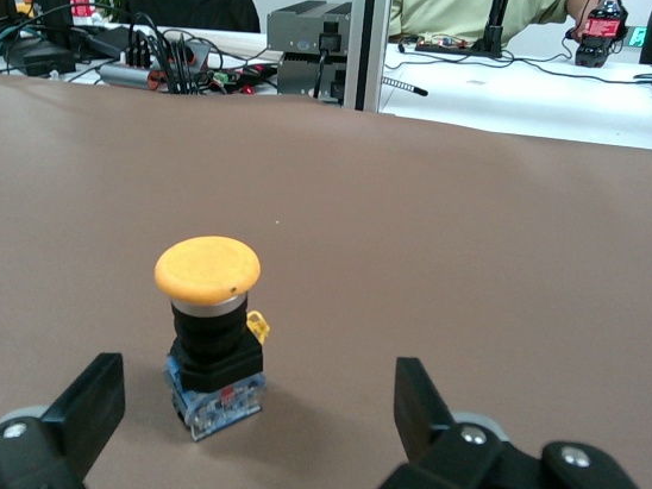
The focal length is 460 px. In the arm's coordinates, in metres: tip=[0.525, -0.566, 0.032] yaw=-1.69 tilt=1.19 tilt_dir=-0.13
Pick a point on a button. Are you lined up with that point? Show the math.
Button: pixel (211, 328)
Spot straight below the gripper: (260, 450)
Gap right in the image: about -0.019 m
Gap up in the image: about 0.012 m
Image right, in the arm's axes = (cos(yaw), sin(yaw)) = (cos(-1.69), sin(-1.69)) = (-0.119, -0.993)
Image up, in the arm's axes = (-sin(yaw), cos(yaw)) = (0.993, -0.119)
Move = gap right * image right + gap up * image up = -0.019 * (-0.119, -0.993) + 0.012 * (0.993, -0.119) = (0.014, 0.017) m
Goal = tip + move = (0.525, -0.566) + (0.014, 0.017) = (0.539, -0.549) m
Length of the move = sqrt(0.014^2 + 0.017^2) = 0.022 m
Lined up (within 0.02 m)? 0.022 >= 0.02, so no
